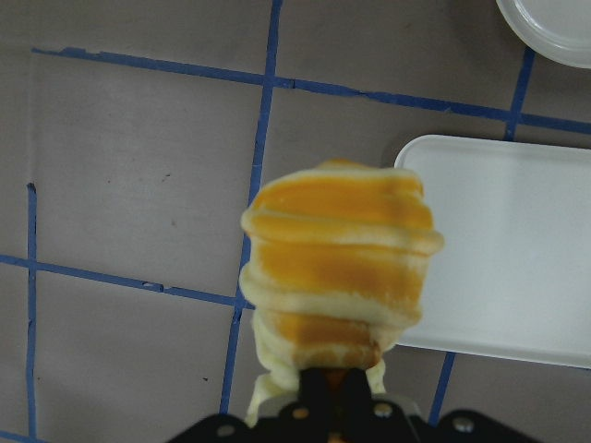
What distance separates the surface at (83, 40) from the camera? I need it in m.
Depth: 0.431 meters.

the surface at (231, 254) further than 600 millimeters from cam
no

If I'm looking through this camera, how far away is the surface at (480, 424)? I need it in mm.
Estimated at 104 millimeters.

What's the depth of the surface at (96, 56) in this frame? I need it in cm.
I'd say 43.3 centimeters.

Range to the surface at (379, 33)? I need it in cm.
It's 40.3 centimeters away.

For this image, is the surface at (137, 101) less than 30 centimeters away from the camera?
no

